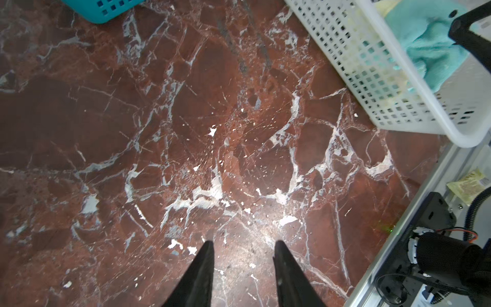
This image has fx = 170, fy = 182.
Suppose the planner mirrors the frame horizontally. Which side, left or right, holds the white basket at x=352, y=33?
=> left
For the longest reach from an image edge to the teal basket at x=98, y=11, should the arm enter from the left or right edge?
=> right
One statement says the teal basket at x=98, y=11 is right of the image centre; another says it is left. Which should be accepted, the second or the first?
=> the second
Where would the white basket at x=352, y=33 land, top or bottom, once the image is given a quarter-turn counterclockwise?
=> top
